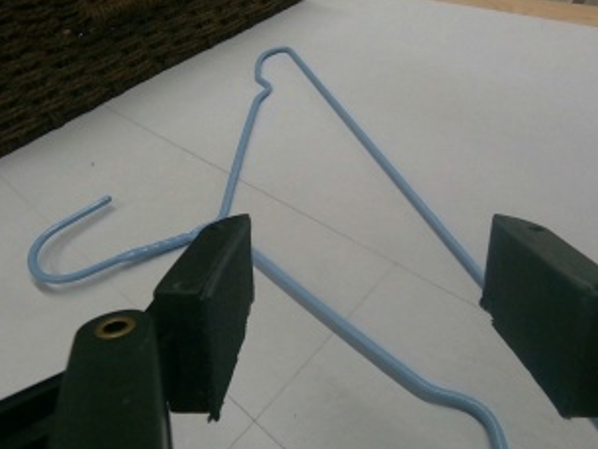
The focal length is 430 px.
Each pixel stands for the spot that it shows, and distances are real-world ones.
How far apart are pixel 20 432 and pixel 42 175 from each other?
0.908 ft

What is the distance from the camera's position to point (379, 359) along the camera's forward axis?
0.554 ft

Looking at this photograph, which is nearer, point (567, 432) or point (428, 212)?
point (567, 432)

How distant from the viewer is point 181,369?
0.07m

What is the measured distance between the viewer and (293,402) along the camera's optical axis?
6.43 inches

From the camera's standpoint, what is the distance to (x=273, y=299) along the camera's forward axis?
0.20 meters

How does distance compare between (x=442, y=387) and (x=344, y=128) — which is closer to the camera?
(x=442, y=387)

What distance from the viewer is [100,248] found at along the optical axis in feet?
0.79

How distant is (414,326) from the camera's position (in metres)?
0.18

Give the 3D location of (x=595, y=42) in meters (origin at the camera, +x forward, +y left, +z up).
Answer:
(0.315, -0.232, 0.143)

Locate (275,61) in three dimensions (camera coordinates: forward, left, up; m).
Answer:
(0.368, 0.019, 0.140)

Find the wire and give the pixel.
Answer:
(387, 165)

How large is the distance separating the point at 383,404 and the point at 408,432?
13 millimetres

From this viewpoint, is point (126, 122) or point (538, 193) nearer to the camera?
point (538, 193)

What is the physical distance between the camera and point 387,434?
0.15 m

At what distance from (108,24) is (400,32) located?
9.46 inches

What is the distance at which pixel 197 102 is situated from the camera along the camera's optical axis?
336 mm

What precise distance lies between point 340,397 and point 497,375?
60 mm
